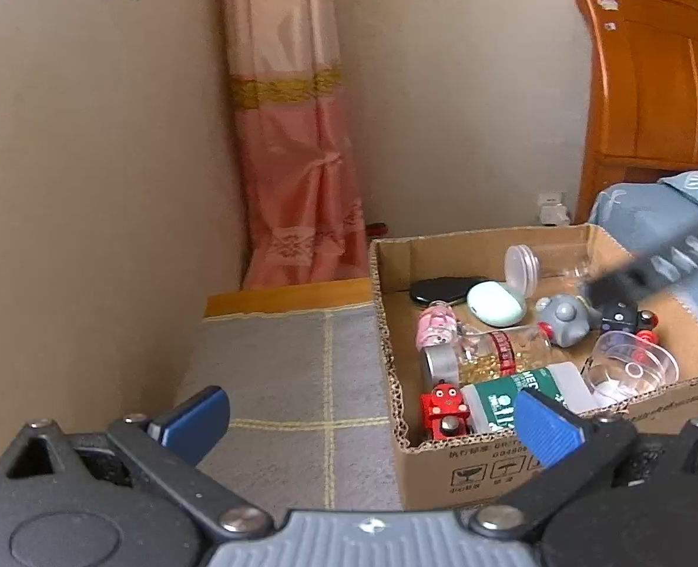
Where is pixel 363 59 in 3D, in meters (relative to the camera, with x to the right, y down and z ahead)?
(0.033, -0.581, 1.033)

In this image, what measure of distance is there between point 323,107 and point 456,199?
591 millimetres

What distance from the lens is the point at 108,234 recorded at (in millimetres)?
367

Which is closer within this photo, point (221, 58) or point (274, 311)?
point (274, 311)

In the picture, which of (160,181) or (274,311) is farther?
(160,181)

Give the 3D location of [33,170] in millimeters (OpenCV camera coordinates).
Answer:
(-231, -82, 250)

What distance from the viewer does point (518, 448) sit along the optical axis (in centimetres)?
21.7

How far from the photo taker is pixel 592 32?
88.7 cm

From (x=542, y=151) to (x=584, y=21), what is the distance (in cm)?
43.2

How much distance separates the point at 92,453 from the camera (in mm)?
82

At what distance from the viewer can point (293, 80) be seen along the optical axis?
2.421ft

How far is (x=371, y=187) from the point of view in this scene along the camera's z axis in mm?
1216

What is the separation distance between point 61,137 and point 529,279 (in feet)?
1.419

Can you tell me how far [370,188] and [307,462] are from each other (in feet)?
3.311

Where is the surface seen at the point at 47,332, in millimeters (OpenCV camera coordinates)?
(-220, 35, 262)

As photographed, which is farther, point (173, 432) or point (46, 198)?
point (46, 198)

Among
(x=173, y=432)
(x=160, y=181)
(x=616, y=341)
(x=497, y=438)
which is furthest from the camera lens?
(x=160, y=181)

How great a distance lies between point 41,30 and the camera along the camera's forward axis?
231 mm

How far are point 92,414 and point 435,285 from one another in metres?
0.342

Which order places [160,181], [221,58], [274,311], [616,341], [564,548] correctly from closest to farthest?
[564,548] < [616,341] < [274,311] < [160,181] < [221,58]

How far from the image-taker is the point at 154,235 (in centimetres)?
47.4

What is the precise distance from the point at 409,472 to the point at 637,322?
0.218m

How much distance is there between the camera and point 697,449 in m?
0.065
